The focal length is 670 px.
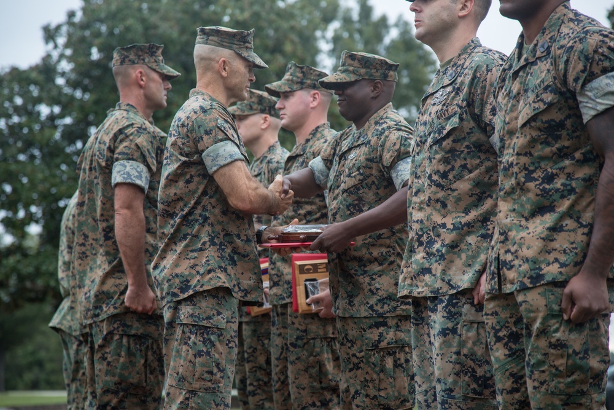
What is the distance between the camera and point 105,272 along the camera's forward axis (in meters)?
5.38

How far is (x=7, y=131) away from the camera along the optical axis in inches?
627

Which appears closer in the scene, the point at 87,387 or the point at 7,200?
the point at 87,387

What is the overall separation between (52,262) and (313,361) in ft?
36.8

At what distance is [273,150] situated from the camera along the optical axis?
781 cm

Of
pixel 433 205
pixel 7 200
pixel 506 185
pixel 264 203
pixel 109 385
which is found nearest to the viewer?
pixel 506 185

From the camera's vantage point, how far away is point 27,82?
52.3 feet

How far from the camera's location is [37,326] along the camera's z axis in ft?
106

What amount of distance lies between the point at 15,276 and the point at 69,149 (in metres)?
3.25

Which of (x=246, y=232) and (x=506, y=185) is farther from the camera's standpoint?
(x=246, y=232)

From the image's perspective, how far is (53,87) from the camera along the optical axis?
15.8 metres

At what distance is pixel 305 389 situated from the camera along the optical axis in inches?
223

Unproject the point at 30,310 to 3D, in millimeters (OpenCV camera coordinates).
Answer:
(-12741, 4864, 30875)

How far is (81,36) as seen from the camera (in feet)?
50.5

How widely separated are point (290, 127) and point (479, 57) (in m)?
3.63

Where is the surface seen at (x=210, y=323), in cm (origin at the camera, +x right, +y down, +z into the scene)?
(-59, 72, 411)

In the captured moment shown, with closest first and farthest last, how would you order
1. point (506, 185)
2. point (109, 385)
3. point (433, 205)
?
point (506, 185) → point (433, 205) → point (109, 385)

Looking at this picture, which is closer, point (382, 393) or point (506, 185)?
point (506, 185)

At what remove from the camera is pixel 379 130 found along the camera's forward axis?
4891 millimetres

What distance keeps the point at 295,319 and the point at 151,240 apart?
1422 mm

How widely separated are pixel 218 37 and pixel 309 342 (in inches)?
103

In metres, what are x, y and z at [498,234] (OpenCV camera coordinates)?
(0.84, 0.13, 2.94)

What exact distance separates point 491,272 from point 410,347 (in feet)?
6.01
